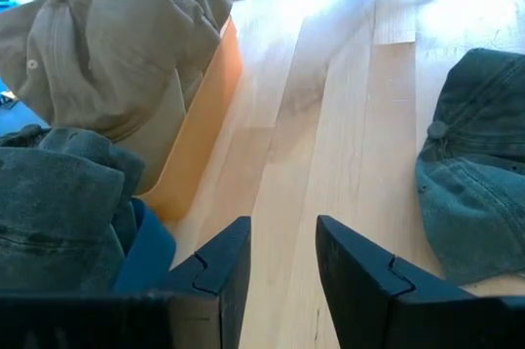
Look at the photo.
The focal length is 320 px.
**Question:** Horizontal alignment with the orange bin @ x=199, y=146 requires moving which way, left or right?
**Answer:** left

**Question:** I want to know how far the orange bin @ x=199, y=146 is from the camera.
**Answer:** about 327 mm

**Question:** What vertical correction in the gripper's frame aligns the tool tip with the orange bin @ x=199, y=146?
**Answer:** 25 mm down

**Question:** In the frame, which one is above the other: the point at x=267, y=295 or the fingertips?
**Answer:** the fingertips

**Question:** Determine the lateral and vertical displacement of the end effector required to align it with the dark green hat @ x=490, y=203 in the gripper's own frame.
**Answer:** 137 mm to the right; 27 mm down

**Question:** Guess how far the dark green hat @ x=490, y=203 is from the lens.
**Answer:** about 195 mm

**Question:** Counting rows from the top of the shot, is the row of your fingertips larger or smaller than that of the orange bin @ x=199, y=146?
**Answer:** larger

